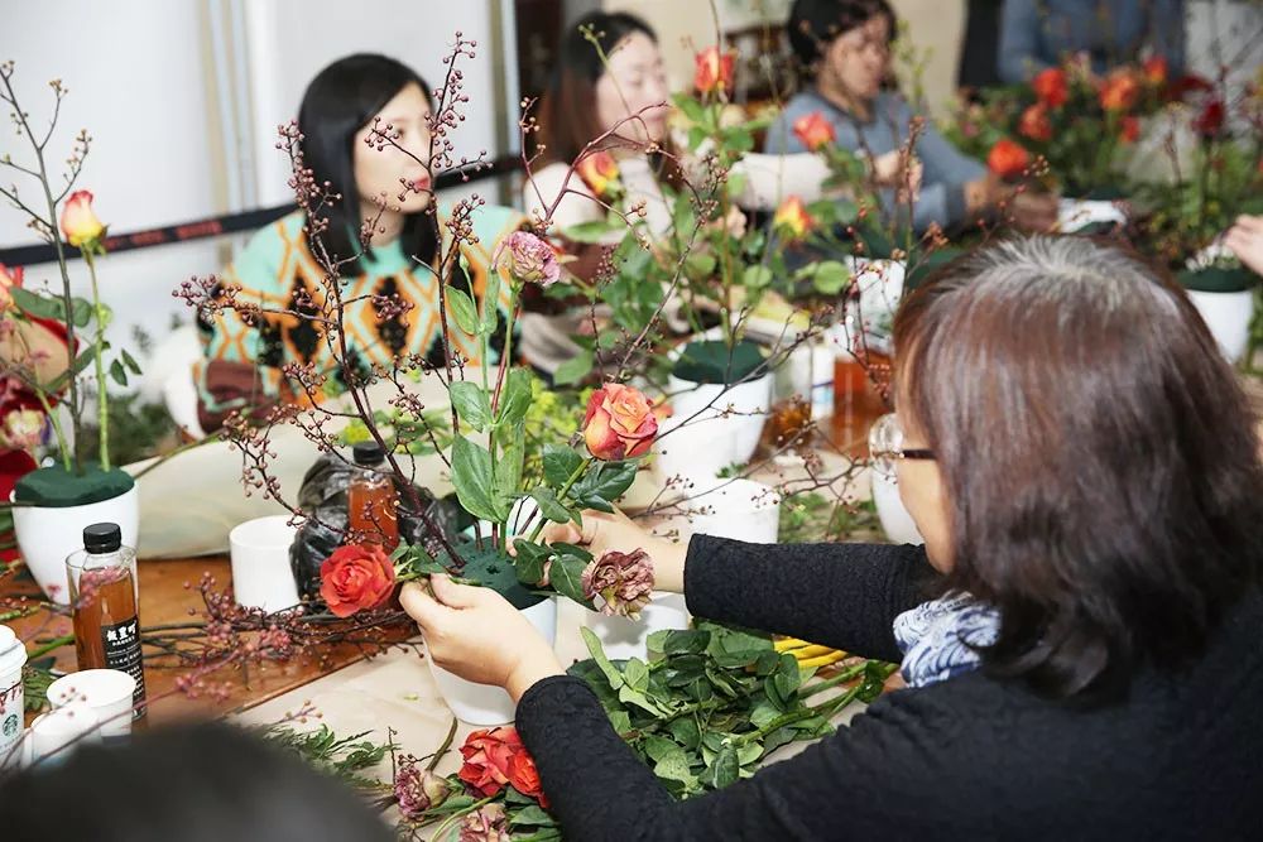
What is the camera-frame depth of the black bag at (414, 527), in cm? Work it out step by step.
Edge pixels: (295, 534), (458, 534)
Physical span parallel to the image plane ~ 16.8 cm
Span in pixels = 458 - 295 = 163 px
Focal length ~ 1390 px
Distance = focal length * physical span / span in pixels = 1390 * 16.8 / 163 = 143.3 cm
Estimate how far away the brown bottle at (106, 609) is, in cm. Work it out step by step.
Edge pixels: (120, 530), (135, 720)
Physical span parallel to the image plane ~ 17.6 cm
Span in pixels = sqrt((135 - 120)**2 + (720 - 530)**2) = 191 px
Distance = focal length * physical span / span in pixels = 1390 * 17.6 / 191 = 128.1 cm
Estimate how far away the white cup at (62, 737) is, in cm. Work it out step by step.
Edge pixels: (26, 754), (98, 713)
Physical span parallel to the image plane ~ 6.6 cm
Span in pixels = sqrt((98 - 26)**2 + (754 - 713)**2) = 83 px
Distance = focal length * physical span / span in pixels = 1390 * 6.6 / 83 = 110.5 cm
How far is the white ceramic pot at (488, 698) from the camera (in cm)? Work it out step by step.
Edge pixels: (428, 670), (556, 607)
Physical span parallel to the image plane ~ 13.1 cm
Span in pixels = sqrt((556 - 428)**2 + (670 - 607)**2) = 143 px
Distance = focal length * physical span / span in pixels = 1390 * 13.1 / 143 = 127.3 cm
